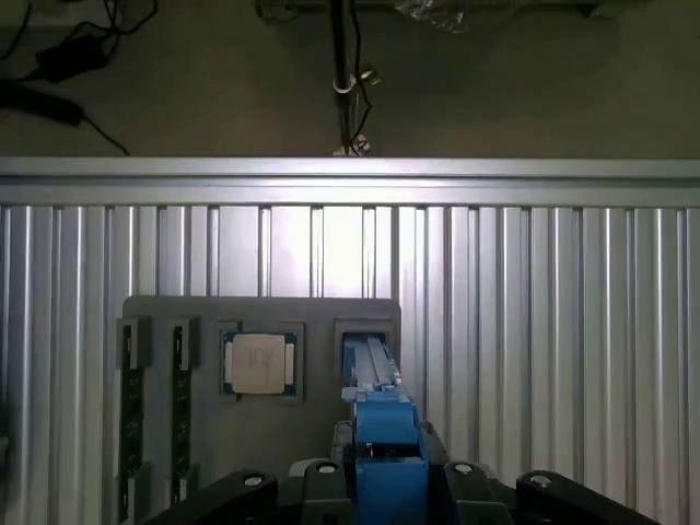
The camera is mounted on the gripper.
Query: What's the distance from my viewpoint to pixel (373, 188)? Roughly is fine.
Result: 33 cm
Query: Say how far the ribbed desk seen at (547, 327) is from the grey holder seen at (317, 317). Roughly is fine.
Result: 17 cm
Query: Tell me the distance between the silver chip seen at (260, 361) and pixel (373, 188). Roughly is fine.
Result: 15 cm
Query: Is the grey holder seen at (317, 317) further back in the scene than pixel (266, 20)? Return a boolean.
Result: False
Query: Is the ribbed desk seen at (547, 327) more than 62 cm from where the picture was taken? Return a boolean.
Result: False
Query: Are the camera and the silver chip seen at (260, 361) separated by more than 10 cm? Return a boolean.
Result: True
